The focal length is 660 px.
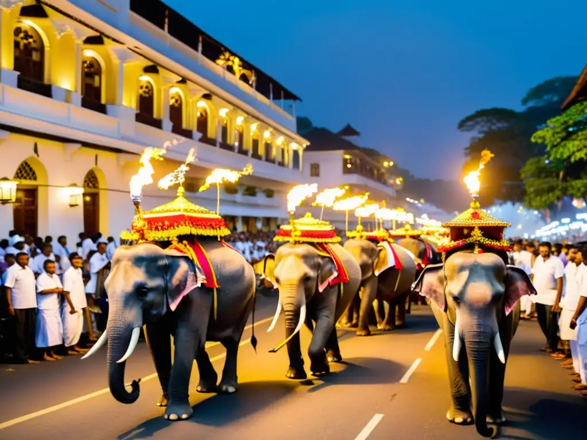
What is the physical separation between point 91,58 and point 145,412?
44.7 feet

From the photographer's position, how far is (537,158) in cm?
3300

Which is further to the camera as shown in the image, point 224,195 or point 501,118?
point 501,118

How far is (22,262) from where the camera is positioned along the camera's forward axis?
1041 centimetres

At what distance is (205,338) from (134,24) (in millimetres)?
15617

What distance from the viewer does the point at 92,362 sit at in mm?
10328

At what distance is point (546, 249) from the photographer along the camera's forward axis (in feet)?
40.0

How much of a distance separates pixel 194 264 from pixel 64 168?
36.3ft

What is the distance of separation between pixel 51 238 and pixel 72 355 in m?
3.93

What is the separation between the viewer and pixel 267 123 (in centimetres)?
3325

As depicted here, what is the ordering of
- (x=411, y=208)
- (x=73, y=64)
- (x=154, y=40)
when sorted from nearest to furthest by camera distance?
1. (x=73, y=64)
2. (x=154, y=40)
3. (x=411, y=208)

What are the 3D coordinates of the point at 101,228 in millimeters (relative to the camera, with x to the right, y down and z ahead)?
(-5559, 258, 19250)

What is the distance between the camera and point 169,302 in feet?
22.8

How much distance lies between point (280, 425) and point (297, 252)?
2.98 m

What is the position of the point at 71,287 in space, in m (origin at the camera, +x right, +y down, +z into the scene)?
(-3.71, 1.14, 11.13)

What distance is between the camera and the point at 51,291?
34.9 feet

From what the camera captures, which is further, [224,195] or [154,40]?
[224,195]

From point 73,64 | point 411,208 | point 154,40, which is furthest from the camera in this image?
point 411,208

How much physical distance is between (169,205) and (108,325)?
1.91m

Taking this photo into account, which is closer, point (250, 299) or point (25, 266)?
point (250, 299)

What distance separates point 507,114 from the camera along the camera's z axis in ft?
178

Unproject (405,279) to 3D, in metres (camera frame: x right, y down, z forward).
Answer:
(2.46, 1.30, 14.56)

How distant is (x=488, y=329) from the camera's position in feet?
20.7
